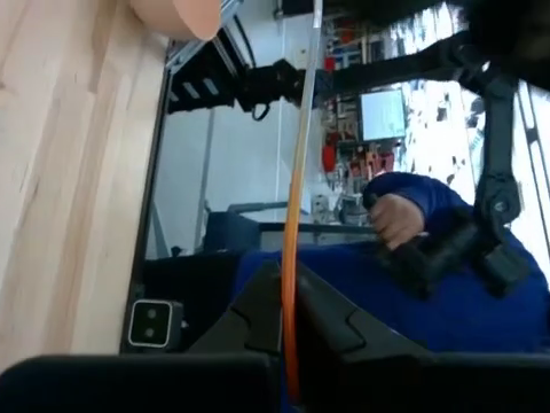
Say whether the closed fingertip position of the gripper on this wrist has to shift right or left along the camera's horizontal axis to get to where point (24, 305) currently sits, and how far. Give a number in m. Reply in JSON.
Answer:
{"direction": "left", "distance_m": 0.186}

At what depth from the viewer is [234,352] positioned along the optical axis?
0.186ft

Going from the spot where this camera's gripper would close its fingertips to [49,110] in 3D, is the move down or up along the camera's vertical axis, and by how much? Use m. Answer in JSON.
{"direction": "up", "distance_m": 0.098}

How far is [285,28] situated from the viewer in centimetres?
438.9

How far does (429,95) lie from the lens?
447.9 cm

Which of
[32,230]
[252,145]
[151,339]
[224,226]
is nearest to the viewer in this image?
[32,230]

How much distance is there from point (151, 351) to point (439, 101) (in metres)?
4.722

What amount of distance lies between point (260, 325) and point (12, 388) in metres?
0.041

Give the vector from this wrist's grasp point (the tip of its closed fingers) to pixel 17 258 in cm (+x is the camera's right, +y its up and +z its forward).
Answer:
(-18.9, -1.8, 14.5)

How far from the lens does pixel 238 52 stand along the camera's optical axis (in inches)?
26.64

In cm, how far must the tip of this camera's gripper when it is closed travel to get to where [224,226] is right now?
128.7

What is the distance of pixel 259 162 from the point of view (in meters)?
3.414

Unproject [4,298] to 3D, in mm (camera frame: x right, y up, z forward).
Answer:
(-189, -64, 243)

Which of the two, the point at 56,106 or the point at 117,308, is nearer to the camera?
the point at 56,106

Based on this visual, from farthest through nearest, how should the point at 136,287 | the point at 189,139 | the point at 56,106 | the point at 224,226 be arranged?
1. the point at 189,139
2. the point at 224,226
3. the point at 136,287
4. the point at 56,106

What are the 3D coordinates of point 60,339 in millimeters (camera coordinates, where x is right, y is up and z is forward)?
(-175, -108, 286)

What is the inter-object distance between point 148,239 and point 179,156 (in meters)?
1.739

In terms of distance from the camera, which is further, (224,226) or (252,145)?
(252,145)

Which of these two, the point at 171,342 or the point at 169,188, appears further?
the point at 169,188

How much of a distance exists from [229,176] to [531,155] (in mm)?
2557

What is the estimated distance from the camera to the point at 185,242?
2.079 meters

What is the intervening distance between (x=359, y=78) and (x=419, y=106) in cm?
423.5

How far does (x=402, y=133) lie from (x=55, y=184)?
175.65 inches

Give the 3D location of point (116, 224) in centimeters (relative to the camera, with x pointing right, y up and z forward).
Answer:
(-15.9, -1.8, 36.0)

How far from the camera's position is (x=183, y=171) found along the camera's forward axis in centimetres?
210.8

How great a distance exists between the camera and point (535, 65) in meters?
0.148

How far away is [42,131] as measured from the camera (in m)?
0.282
